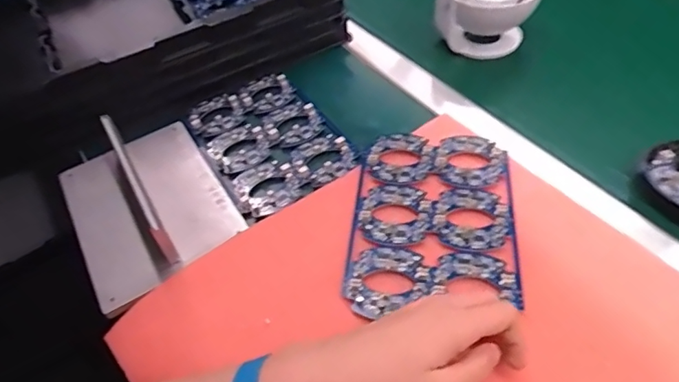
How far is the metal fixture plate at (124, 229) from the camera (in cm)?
49.0
